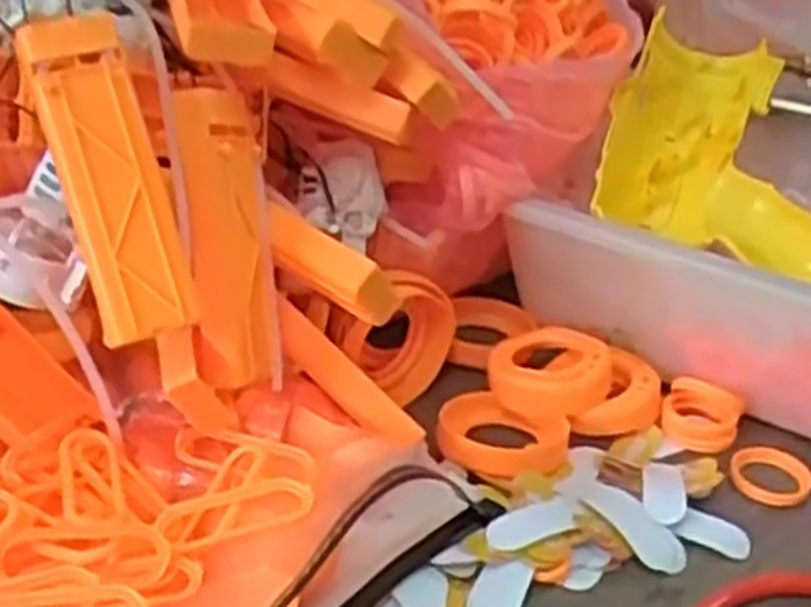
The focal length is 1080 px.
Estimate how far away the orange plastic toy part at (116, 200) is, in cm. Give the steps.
Endpoints: (57, 18), (155, 337)
Actual size ≈ 11.4 cm
Size in the image = √((155 - 57)² + (337 - 18)²) = 334 px
Depth = focal length × actual size / size in the image = 1080 × 11.4 / 334 = 36.9 cm
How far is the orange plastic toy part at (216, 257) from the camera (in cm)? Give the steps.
Endpoints: (212, 88), (243, 387)
Actual size ≈ 11.4 cm
Size in the image = √((243 - 212)² + (387 - 88)²) = 301 px
Depth = focal length × actual size / size in the image = 1080 × 11.4 / 301 = 40.9 cm
